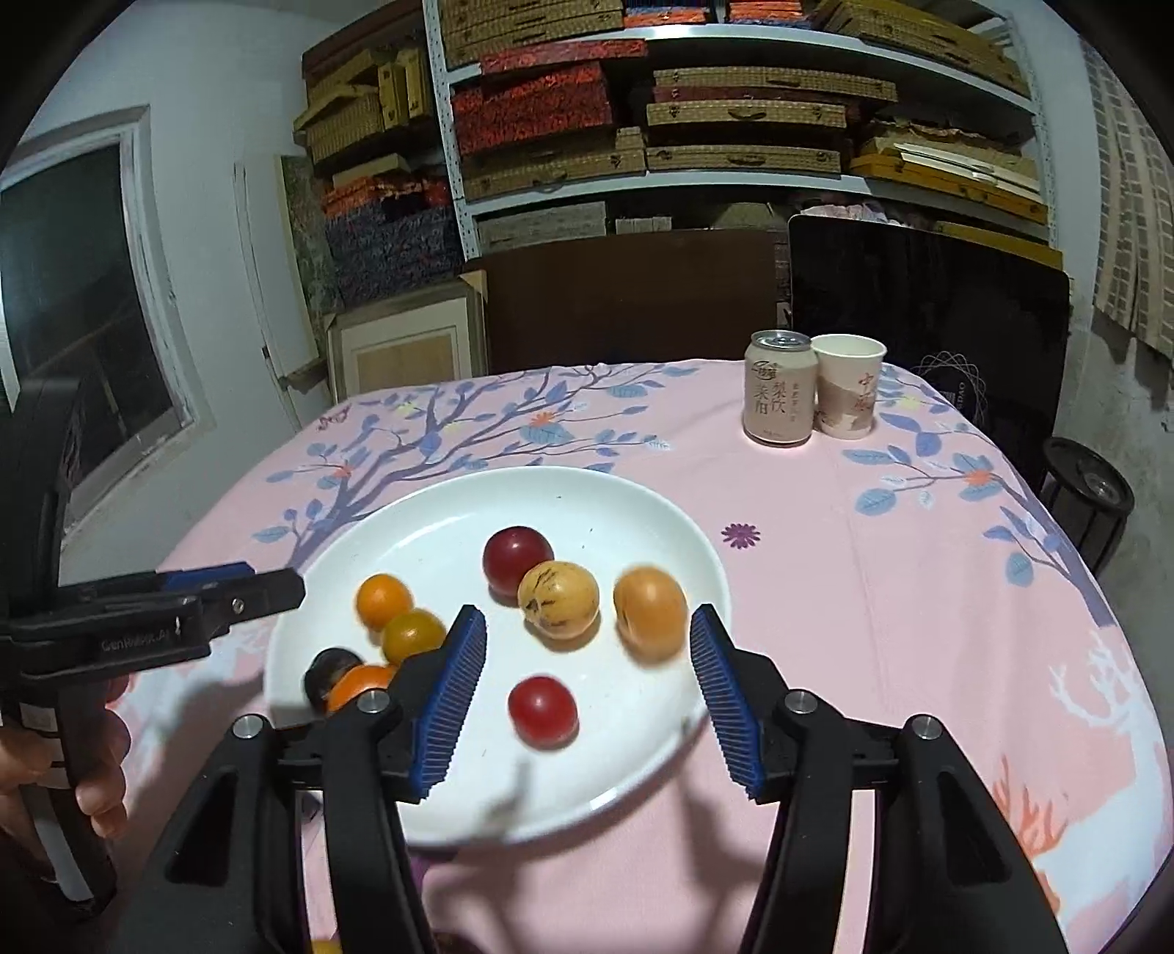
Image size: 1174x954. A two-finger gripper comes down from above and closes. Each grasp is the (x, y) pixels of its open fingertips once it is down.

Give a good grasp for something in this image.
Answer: [[495, 739], [597, 699]]

